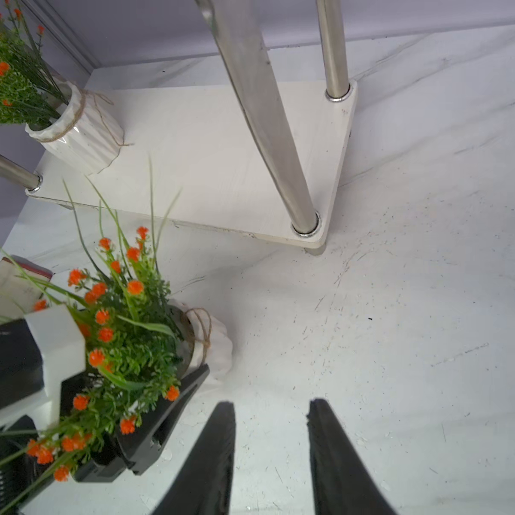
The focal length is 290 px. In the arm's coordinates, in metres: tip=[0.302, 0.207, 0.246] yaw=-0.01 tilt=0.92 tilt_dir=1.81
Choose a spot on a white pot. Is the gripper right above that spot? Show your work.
White pot: pixel (86, 136)
Going straight down, the gripper lands at: (339, 398)
Gap right in the picture ≈ -0.301 m
Gap up in the picture ≈ 0.298 m
Picture right, in the arm's axes = (cos(yaw), sin(yaw)) = (cos(-0.01), sin(-0.01)) = (1.000, -0.010)
Picture up, in the arm's axes = (-sin(yaw), cos(yaw)) = (0.010, 1.000)
Move = gap right · picture right + gap up · picture up = -0.301 · (1.000, -0.010) + 0.298 · (0.010, 1.000) = (-0.298, 0.301) m
New position = tip + move = (0.302, 0.207) + (-0.298, 0.301) = (0.004, 0.508) m
Distance to move = √((-0.298)² + 0.301²) = 0.424 m
Lined up (within 0.02 m)? 0.424 ≥ 0.02, so no
